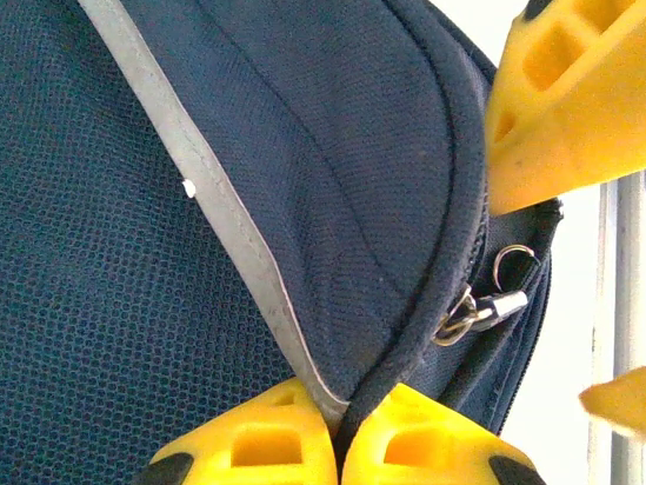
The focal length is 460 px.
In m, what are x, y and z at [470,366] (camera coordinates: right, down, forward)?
(0.038, 0.032, 0.117)

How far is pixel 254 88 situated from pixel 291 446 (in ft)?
0.258

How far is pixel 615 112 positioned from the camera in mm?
87

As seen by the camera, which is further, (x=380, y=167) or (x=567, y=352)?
(x=567, y=352)

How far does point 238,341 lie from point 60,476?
0.165 ft

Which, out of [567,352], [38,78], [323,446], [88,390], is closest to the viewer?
[323,446]

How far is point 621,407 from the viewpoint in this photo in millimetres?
65

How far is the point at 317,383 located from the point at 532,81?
0.227 ft

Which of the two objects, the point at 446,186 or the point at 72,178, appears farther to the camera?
the point at 72,178

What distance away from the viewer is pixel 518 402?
237mm

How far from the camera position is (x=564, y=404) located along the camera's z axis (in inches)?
9.54

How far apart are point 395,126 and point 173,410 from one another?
0.081 m

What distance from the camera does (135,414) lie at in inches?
4.31

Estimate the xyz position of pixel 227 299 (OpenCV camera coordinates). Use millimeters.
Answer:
(-24, 14, 116)

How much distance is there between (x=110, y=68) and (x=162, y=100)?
0.041 meters

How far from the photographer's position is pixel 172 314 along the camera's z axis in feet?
0.378

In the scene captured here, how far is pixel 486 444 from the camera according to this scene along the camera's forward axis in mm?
66

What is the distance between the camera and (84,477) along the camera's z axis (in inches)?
4.27

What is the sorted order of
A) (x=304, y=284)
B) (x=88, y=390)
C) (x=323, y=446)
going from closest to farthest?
(x=323, y=446)
(x=304, y=284)
(x=88, y=390)

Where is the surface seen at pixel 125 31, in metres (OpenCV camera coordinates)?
(-0.050, -0.053, 0.117)

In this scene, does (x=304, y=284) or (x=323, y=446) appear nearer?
(x=323, y=446)

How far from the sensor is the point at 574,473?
0.230m

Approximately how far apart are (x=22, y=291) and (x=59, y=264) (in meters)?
0.010
